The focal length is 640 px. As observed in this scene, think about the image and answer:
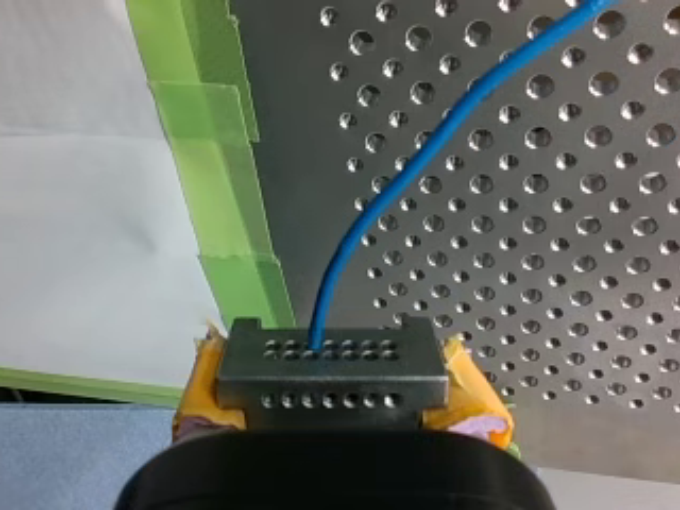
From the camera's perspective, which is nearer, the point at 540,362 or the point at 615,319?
the point at 615,319

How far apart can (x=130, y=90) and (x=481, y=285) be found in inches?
6.98

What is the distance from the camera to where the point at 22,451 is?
1.611ft

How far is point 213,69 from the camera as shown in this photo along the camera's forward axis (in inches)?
10.01

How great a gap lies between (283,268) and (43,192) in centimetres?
13.5

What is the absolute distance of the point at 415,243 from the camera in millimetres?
291

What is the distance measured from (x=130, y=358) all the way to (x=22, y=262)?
3.57 inches

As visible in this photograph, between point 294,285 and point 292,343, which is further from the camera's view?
point 294,285

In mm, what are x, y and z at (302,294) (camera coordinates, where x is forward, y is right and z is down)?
(330, -19, 20)

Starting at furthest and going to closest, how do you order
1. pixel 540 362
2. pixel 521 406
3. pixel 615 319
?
pixel 521 406, pixel 540 362, pixel 615 319

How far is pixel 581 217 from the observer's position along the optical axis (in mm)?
259

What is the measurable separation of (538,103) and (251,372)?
0.541 feet

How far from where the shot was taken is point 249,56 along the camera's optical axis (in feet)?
0.808

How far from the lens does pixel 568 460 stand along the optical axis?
1.216 ft

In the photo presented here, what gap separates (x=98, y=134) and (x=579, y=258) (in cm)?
22.0

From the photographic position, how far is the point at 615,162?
240mm

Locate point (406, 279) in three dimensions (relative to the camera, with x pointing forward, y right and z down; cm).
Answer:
(30.5, 3.2, 1.2)

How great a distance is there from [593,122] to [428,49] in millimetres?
64

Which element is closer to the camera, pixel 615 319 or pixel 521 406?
pixel 615 319

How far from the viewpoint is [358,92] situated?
0.805 feet

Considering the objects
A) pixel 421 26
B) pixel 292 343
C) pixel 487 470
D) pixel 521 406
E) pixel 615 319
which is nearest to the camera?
pixel 487 470

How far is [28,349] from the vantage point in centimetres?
44.6

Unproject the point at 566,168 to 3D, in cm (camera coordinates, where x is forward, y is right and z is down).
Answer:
(24.7, 8.5, -3.2)
